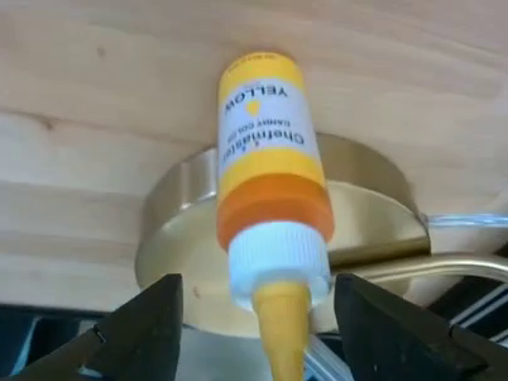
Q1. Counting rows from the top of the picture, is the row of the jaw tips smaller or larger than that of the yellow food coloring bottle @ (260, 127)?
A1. larger

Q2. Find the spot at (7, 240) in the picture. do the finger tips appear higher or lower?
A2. lower

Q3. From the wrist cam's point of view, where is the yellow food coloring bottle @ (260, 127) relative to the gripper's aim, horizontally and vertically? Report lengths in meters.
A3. 0.001 m left / 0.040 m up

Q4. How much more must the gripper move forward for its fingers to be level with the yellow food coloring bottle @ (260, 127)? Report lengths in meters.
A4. 0.034 m

